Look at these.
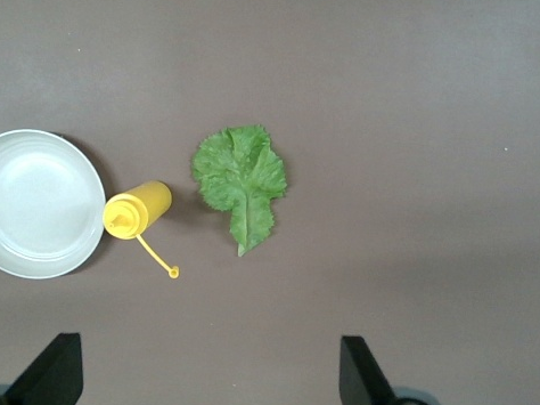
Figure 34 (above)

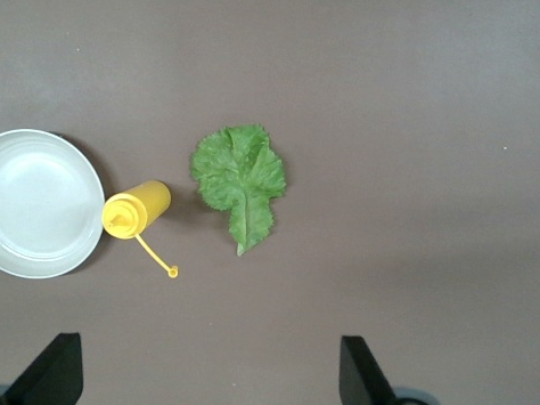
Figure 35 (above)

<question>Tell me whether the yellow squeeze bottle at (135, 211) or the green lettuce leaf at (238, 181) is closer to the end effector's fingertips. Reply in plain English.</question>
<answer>Should be the yellow squeeze bottle.</answer>
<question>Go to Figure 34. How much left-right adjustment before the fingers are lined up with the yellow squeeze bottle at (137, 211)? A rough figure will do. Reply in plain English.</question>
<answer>Roughly 95mm to the left.</answer>
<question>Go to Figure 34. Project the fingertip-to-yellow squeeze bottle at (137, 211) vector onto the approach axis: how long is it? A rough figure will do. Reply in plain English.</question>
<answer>285mm from the fingertips.</answer>
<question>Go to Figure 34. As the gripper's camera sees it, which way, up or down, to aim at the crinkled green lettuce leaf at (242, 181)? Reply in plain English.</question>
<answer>I'd say up.</answer>
